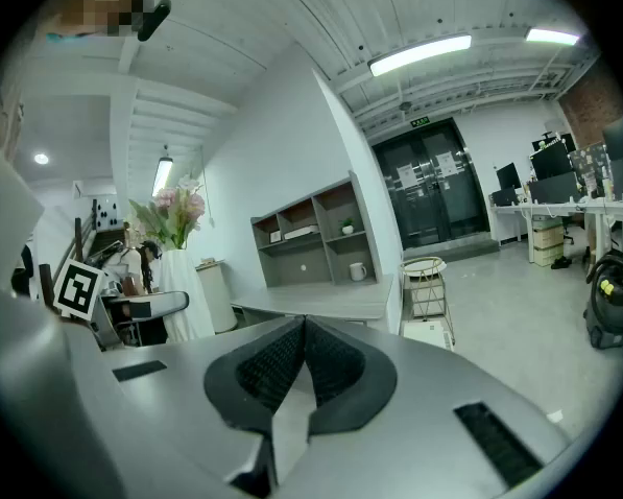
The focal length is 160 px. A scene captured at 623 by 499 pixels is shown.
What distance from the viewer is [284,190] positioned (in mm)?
1154

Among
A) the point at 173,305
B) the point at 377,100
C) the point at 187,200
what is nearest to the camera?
the point at 173,305

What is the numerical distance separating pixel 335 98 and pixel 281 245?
150.7 centimetres

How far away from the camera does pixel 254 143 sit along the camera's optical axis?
125.3 centimetres

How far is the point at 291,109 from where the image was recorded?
98.8cm

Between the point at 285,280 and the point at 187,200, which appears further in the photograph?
the point at 285,280

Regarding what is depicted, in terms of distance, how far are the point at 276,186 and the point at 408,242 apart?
3213 mm

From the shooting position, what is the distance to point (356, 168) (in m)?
0.928

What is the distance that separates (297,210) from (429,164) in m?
3.388

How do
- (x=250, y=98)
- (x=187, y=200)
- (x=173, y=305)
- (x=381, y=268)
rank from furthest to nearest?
1. (x=250, y=98)
2. (x=381, y=268)
3. (x=187, y=200)
4. (x=173, y=305)

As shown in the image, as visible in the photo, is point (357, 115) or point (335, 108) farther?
point (357, 115)

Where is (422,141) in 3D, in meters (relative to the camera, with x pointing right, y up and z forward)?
(2.425, 2.287, 2.592)

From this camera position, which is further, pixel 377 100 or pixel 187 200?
pixel 377 100

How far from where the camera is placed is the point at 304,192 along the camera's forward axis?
1067mm

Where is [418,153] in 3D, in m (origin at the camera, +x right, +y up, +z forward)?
(2.350, 2.022, 2.713)

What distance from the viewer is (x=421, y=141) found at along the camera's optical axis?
102.55 inches

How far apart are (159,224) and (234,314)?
1830 mm

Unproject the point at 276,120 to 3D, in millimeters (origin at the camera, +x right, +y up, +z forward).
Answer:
(-293, 1095, 1081)

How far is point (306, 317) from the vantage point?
0.104 meters

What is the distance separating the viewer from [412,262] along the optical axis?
1320 millimetres

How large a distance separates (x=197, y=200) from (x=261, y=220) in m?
1.023

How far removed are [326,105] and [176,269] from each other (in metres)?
1.269

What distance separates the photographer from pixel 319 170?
0.977m
